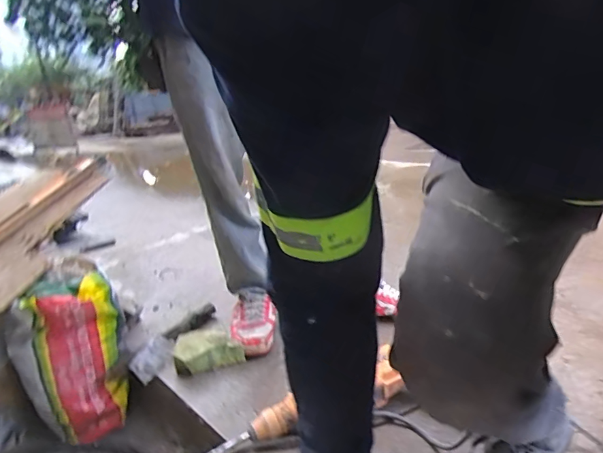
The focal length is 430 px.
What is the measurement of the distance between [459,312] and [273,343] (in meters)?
0.81

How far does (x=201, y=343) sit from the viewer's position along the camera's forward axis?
1.01 metres

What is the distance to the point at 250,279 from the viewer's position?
1124 millimetres

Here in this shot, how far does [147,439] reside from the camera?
102.6cm

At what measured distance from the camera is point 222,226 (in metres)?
1.04

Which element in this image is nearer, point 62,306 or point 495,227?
point 495,227

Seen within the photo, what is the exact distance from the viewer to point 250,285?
3.743 feet

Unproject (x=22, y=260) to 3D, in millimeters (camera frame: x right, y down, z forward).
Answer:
(-695, 86, 1103)

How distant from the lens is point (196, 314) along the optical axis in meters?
1.23

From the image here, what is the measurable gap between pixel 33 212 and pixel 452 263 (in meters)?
1.27

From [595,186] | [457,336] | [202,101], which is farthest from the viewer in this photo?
[202,101]

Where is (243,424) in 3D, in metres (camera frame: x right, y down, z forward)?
(-0.110, 0.379, 0.837)

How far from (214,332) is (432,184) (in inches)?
31.33

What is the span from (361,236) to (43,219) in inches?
45.08

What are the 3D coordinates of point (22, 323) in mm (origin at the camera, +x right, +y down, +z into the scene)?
(-619, 217, 983)

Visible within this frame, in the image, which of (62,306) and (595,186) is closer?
(595,186)

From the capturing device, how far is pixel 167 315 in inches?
52.49

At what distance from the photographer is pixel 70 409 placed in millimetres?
985

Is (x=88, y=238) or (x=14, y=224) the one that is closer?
(x=14, y=224)

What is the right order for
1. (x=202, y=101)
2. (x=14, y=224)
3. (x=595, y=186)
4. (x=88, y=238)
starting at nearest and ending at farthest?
1. (x=595, y=186)
2. (x=202, y=101)
3. (x=14, y=224)
4. (x=88, y=238)

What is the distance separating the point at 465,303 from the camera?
292 mm

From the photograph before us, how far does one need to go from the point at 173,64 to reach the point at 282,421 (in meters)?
0.73

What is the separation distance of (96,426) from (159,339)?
235 millimetres
